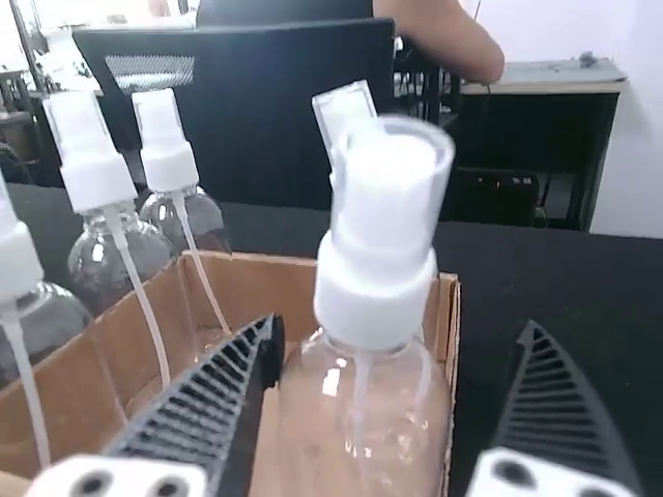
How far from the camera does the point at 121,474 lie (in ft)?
0.243

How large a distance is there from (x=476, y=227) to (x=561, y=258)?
0.070m

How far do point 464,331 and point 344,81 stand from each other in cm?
42.0

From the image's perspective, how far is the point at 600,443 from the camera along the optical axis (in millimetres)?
79

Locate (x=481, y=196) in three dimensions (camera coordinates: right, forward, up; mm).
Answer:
(566, 1707, 169)

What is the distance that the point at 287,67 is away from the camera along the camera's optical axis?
59.2 centimetres

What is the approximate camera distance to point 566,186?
1667 millimetres

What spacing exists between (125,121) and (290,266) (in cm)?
57.1

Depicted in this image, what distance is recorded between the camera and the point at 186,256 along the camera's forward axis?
228 millimetres

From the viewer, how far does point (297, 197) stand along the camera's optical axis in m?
0.688

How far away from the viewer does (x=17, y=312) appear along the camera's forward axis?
0.429 ft

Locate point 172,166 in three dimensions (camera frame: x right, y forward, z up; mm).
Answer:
(-66, 205, 33)

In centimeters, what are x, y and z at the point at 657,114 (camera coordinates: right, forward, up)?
(100.6, 142.5, 38.9)

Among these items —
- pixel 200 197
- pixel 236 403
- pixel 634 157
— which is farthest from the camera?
pixel 634 157

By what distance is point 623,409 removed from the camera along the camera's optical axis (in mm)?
210

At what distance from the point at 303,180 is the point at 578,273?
0.431 m

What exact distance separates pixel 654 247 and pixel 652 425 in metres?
0.172

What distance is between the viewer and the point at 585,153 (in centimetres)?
161.1

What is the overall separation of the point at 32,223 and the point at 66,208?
0.123 ft

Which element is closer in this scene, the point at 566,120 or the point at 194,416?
the point at 194,416

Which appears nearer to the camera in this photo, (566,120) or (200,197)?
(200,197)

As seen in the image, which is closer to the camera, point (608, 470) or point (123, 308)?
point (608, 470)

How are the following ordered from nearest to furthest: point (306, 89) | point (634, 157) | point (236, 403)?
point (236, 403) < point (306, 89) < point (634, 157)
